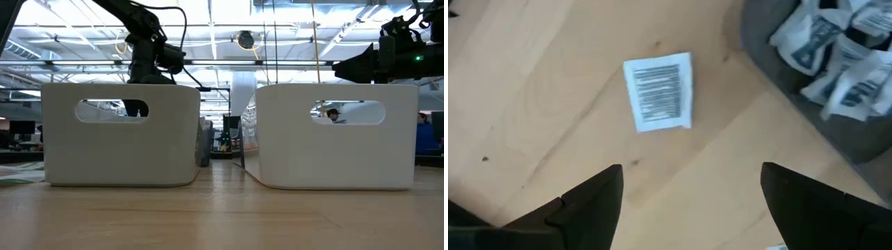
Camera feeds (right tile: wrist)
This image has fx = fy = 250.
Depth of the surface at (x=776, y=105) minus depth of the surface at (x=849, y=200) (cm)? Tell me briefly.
Roughly 12.5 cm farther from the camera.
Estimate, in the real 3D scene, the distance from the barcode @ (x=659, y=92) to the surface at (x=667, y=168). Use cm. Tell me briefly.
It's about 6.7 cm.
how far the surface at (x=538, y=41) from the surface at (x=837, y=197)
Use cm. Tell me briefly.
It comes to 19.4 cm.
